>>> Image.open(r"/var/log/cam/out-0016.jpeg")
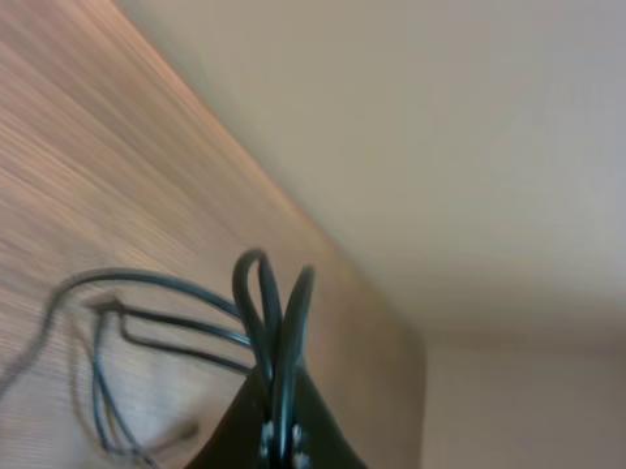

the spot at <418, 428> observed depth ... 88.4 cm
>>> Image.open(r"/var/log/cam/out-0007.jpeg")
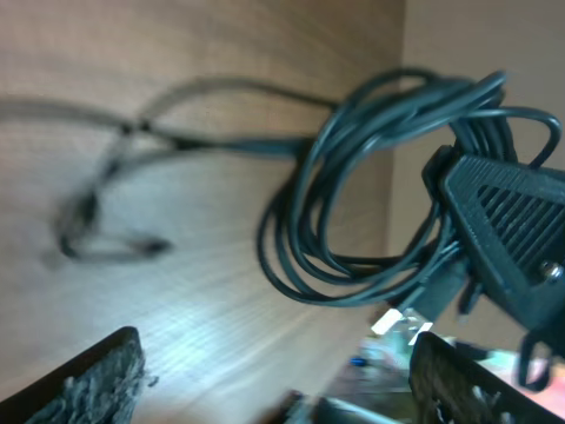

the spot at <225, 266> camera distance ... 38.1 cm
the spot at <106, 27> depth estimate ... 24.6 cm
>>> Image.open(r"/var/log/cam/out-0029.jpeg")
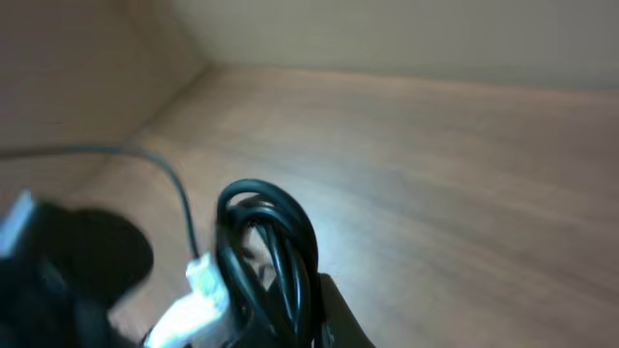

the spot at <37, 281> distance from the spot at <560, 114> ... 47.4 cm
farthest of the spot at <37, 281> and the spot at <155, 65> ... the spot at <155, 65>
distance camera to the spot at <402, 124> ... 44.5 cm
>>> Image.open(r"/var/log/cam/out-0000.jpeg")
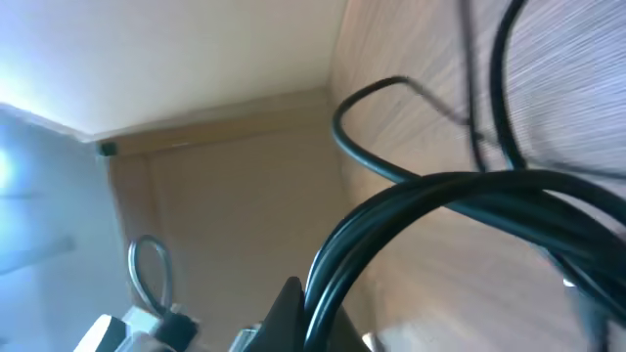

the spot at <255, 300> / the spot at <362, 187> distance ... 49.5 cm
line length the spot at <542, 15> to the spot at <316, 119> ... 82.8 cm
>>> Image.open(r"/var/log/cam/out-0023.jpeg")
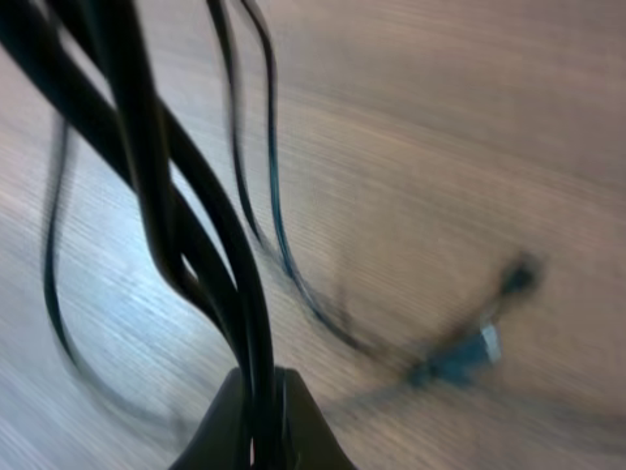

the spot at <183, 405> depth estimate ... 18.3 cm
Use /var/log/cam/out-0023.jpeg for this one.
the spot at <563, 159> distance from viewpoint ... 21.6 cm
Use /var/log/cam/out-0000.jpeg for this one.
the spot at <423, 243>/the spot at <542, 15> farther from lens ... the spot at <423, 243>
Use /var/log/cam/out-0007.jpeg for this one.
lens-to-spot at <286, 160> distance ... 45.3 cm
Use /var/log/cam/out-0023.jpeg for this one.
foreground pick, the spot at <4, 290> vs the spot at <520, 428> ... the spot at <520, 428>
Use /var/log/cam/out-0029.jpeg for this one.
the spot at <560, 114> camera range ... 35.1 cm
